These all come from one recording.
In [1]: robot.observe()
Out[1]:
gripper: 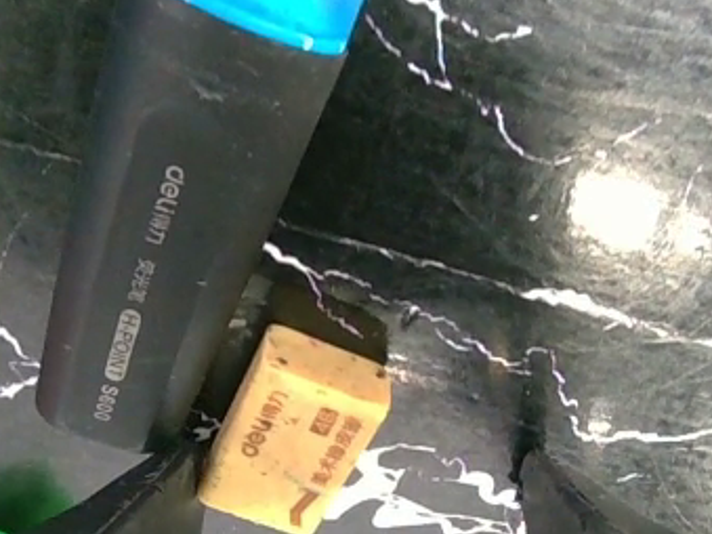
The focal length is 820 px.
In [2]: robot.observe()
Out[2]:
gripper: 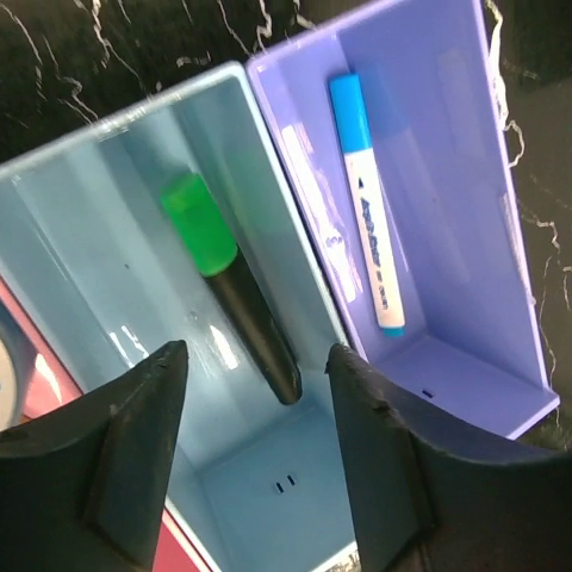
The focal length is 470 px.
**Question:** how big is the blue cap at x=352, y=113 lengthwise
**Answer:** Around 3.0 cm long.

